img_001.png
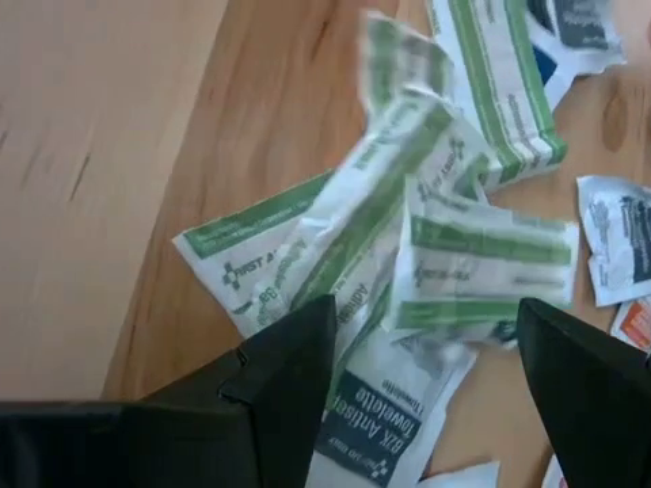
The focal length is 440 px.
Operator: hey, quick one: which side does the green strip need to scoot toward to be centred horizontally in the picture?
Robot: right
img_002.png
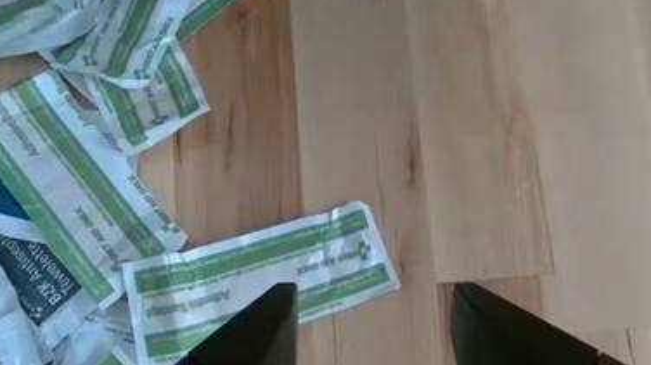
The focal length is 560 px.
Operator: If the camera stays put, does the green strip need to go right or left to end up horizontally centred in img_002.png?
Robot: right
